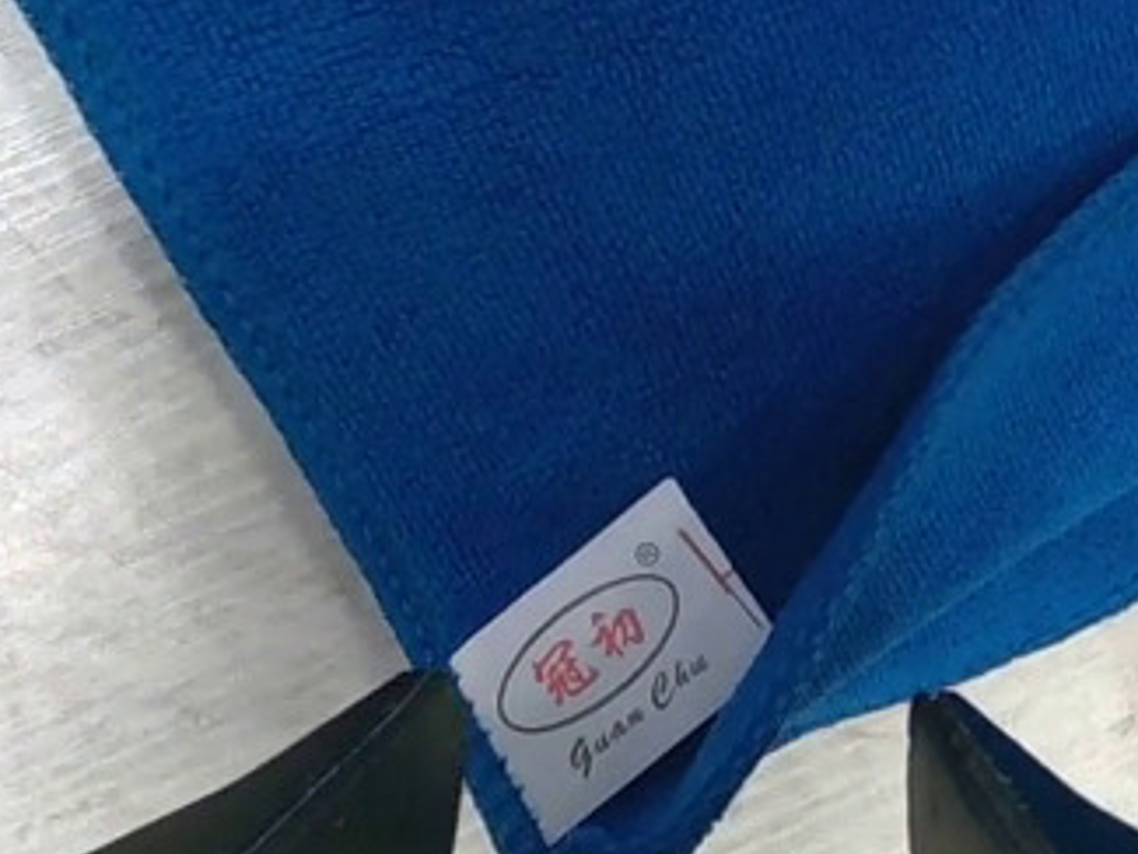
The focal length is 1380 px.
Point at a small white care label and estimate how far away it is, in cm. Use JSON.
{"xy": [618, 656], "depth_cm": 15.9}
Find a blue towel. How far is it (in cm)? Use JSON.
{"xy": [985, 141], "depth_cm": 15.4}
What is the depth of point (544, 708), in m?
0.16
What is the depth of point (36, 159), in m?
0.14
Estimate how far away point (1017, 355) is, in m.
0.15
